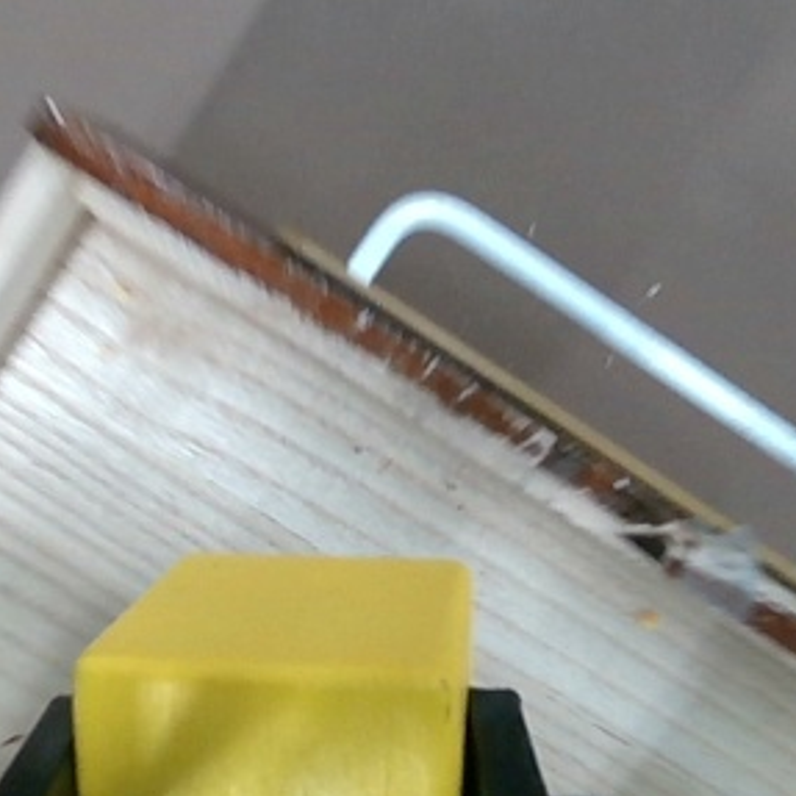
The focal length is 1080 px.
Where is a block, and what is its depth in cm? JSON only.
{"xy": [270, 777], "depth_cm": 13.6}
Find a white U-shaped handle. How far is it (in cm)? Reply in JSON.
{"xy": [655, 359], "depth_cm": 42.8}
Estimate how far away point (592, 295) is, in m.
0.42
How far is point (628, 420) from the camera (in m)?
0.44
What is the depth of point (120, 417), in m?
0.32
